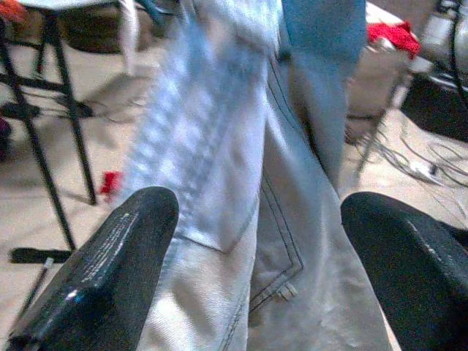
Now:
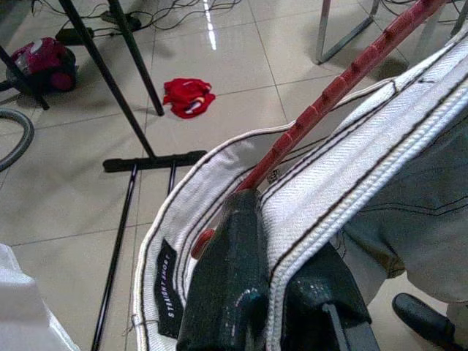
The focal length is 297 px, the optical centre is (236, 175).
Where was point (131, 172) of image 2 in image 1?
[42, 265]
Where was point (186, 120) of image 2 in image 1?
hidden
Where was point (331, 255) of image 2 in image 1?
on the gripper
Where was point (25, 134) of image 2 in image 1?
out of view
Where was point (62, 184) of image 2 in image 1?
out of view
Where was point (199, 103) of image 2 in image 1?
hidden
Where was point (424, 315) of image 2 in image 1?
out of view
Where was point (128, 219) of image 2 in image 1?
hidden
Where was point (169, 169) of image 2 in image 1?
hidden
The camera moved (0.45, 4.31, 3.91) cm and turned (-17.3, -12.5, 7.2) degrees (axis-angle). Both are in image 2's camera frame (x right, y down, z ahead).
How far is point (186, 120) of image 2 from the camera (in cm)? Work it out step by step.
Match in image 1: hidden, so can't triangulate
Estimated depth ~ 109.3 cm
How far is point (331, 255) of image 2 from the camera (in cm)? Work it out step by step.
Match in image 1: it moves with the camera, so can't triangulate
Estimated depth ~ 6.3 cm
